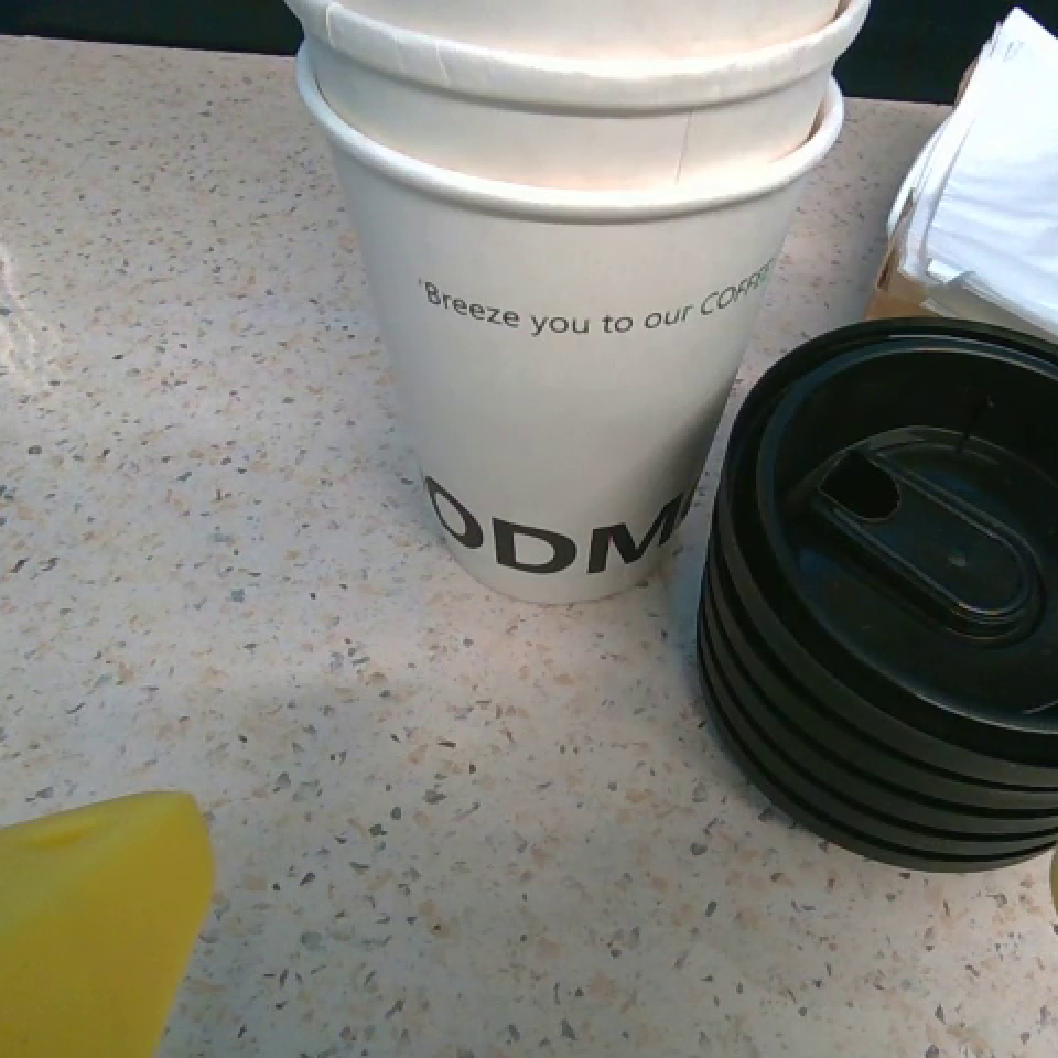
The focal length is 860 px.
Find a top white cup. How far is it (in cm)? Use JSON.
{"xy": [468, 109], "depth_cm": 11.1}
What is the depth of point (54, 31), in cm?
39.1
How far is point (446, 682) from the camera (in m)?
0.188
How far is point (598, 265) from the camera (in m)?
0.124
